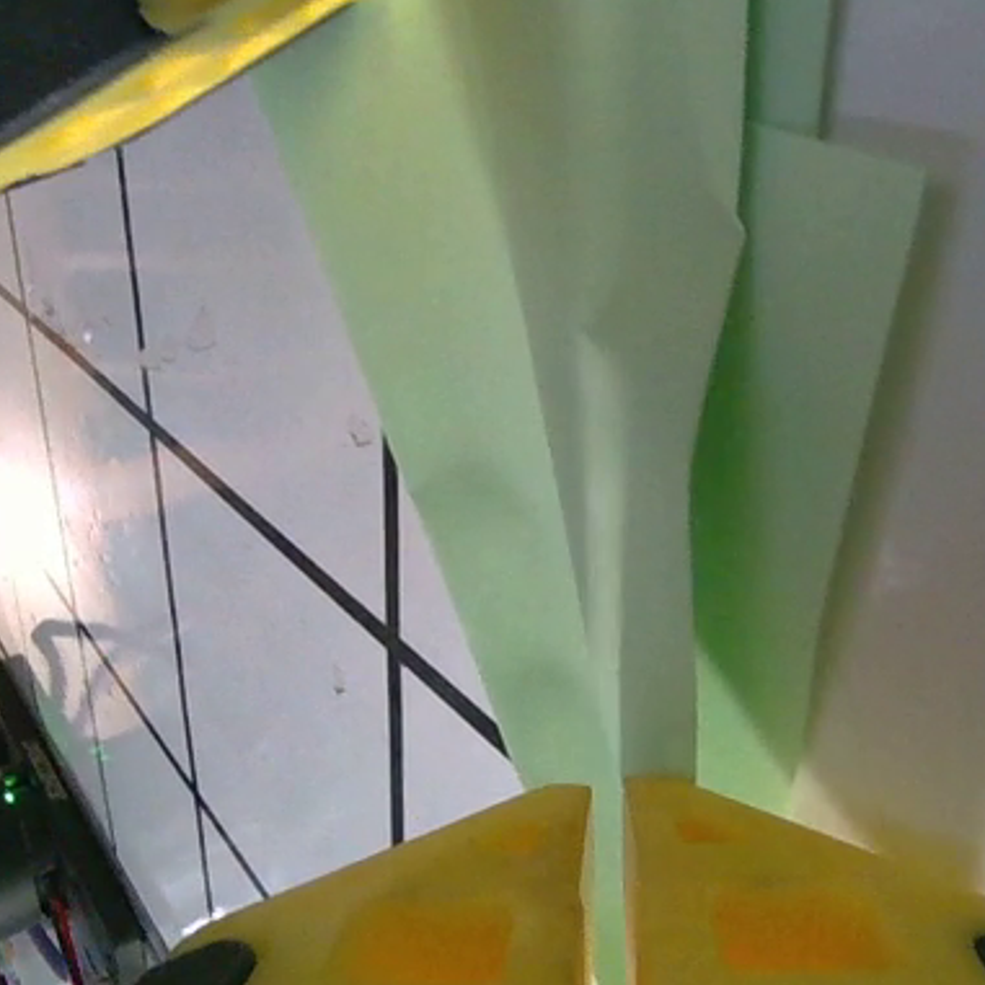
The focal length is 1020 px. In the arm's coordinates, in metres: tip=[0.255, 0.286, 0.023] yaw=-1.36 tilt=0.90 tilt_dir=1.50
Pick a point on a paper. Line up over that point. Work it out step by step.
Paper: pixel (513, 135)
Going straight down, the gripper lands at: (700, 786)
Offset right in the image ≈ -0.012 m
Offset up in the image ≈ 0.062 m
Image right, in the arm's axes = (cos(yaw), sin(yaw)) = (cos(-1.36), sin(-1.36)) = (0.209, -0.978)
Image up, in the arm's axes = (-sin(yaw), cos(yaw)) = (0.978, 0.209)
Move = offset right × image right + offset up × image up = -0.012 × (0.209, -0.978) + 0.062 × (0.978, 0.209) = (0.058, 0.025) m
Goal = tip + move = (0.255, 0.286) + (0.058, 0.025) = (0.313, 0.311) m
Length of the move = √(0.058² + 0.025²) = 0.063 m
Lined up before the move (within 0.02 m)? 0.063 ≥ 0.02, so no
